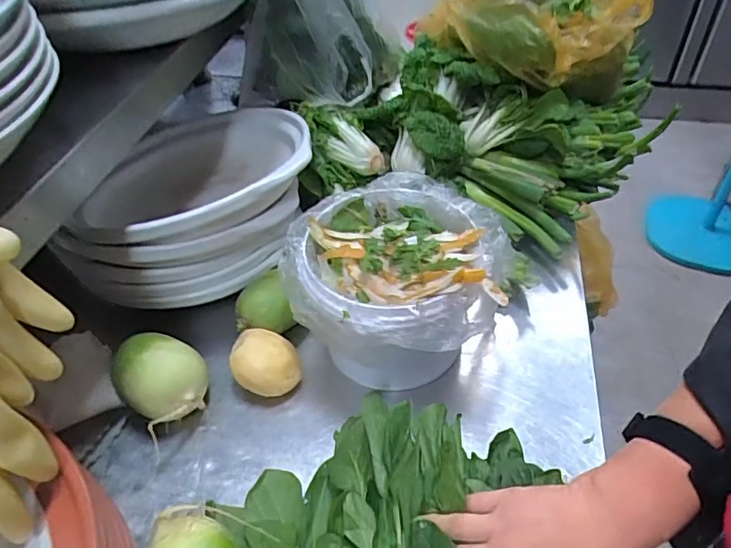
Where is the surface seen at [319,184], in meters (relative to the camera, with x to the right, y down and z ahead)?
(-0.060, -0.119, 0.720)

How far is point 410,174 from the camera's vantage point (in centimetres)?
67.7

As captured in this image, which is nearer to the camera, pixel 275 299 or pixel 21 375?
pixel 21 375

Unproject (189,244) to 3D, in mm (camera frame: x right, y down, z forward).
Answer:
(-193, -32, 609)

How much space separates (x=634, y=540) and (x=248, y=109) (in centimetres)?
67.6

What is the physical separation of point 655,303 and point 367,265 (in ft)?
5.271

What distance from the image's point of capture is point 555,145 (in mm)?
812

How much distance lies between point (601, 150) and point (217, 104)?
2.286 ft

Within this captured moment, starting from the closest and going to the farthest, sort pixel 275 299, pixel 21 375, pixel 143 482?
pixel 21 375
pixel 143 482
pixel 275 299

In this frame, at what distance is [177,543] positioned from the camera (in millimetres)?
467

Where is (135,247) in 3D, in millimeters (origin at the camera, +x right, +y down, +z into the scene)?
(-246, -29, 598)

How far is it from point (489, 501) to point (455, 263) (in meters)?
0.230

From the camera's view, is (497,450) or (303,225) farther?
(303,225)

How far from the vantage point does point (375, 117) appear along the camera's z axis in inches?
30.65

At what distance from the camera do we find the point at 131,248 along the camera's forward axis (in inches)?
23.58

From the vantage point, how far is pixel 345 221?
2.107 ft

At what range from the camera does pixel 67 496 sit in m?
0.432

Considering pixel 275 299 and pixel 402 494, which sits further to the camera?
pixel 275 299

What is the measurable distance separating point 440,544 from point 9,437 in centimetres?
30.8

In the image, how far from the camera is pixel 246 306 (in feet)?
2.180

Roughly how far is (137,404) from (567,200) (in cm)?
62.9

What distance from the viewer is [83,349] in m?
0.604

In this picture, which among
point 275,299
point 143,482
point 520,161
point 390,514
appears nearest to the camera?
point 390,514
